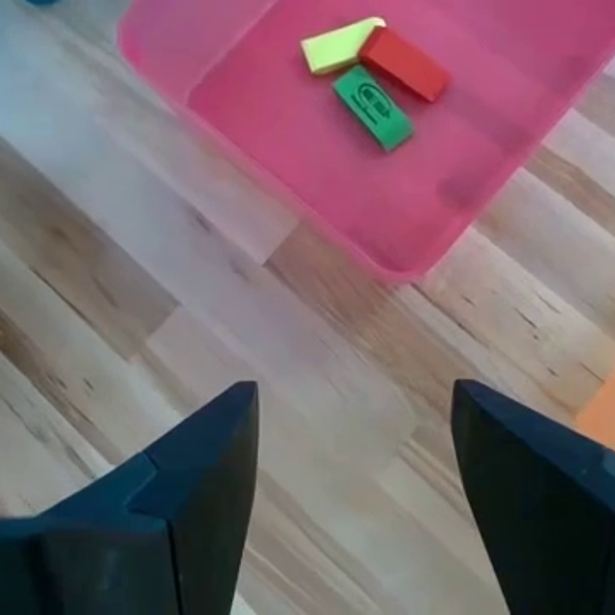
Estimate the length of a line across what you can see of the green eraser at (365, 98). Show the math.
Physical span ≈ 5.1 cm
Opposite edges: (344, 75), (404, 142)
Span in pixels = √((404 − 344)² + (142 − 75)²) = 90 px
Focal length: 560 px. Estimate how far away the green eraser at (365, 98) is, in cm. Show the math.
Depth = focal length × physical span / span in pixels = 560 × 5.1 / 90 = 31.7 cm
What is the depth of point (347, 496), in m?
0.279
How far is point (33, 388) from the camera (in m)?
0.302
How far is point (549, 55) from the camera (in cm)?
30.9
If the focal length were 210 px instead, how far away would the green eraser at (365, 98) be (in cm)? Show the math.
Depth = focal length × physical span / span in pixels = 210 × 5.1 / 90 = 11.9 cm
